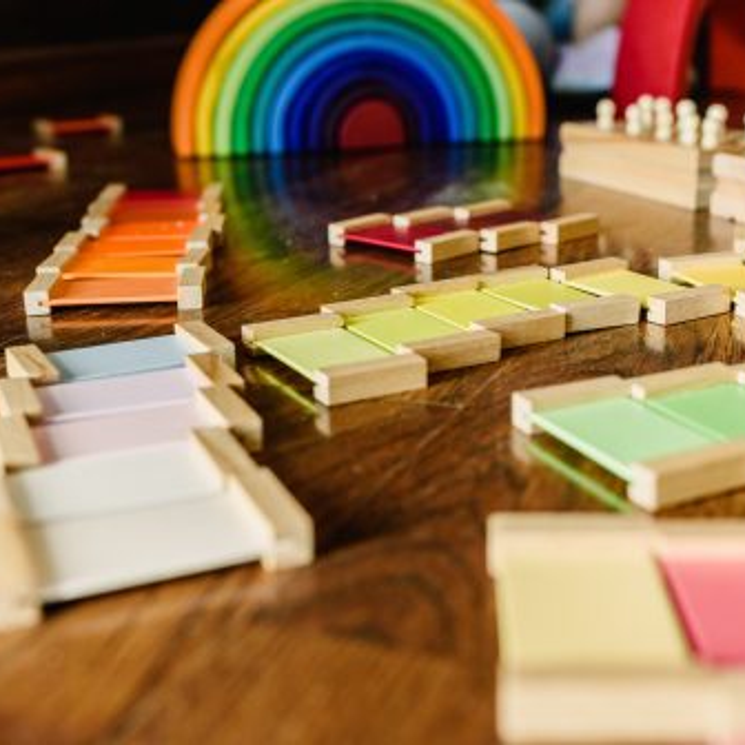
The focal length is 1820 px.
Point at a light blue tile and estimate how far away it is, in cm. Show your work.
Location: (118, 358)
Edges: (56, 366), (182, 351)
Span in pixels = √((182 - 56)² + (366 - 351)²) = 127 px
Physical span ≈ 4.7 cm
Distance = focal length · physical span / span in pixels = 1820 · 4.7 / 127 = 67.4 cm
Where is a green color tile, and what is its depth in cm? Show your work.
Location: (619, 433)
Edges: (535, 422), (712, 442)
Span in pixels = √((712 - 535)² + (442 - 422)²) = 178 px
Physical span ≈ 5.8 cm
Distance = focal length · physical span / span in pixels = 1820 · 5.8 / 178 = 59.3 cm
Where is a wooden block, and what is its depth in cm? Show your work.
Location: (564, 537)
Edges: (486, 542), (657, 531)
Span in pixels = √((657 - 486)² + (542 - 531)²) = 171 px
Physical span ≈ 4.8 cm
Distance = focal length · physical span / span in pixels = 1820 · 4.8 / 171 = 51.1 cm
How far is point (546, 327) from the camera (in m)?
0.716
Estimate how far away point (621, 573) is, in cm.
50.4
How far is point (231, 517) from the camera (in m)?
0.539
